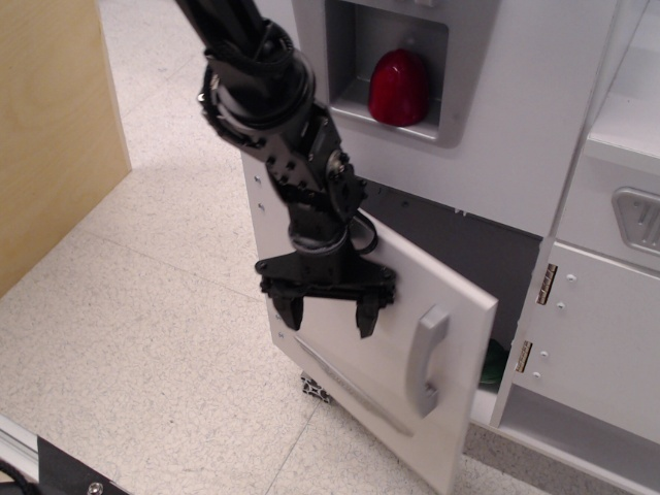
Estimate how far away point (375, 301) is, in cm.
45.0
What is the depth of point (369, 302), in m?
0.451
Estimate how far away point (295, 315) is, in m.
0.492
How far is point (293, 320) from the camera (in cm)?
48.9
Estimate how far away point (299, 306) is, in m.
0.504
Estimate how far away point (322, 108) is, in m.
0.333
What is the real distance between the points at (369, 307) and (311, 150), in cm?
15.8
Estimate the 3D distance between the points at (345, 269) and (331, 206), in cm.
7.7
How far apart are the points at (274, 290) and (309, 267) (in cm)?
4.4
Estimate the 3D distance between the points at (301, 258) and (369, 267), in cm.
5.4
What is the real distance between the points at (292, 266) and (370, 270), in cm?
5.7
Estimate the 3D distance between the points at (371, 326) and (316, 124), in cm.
18.9
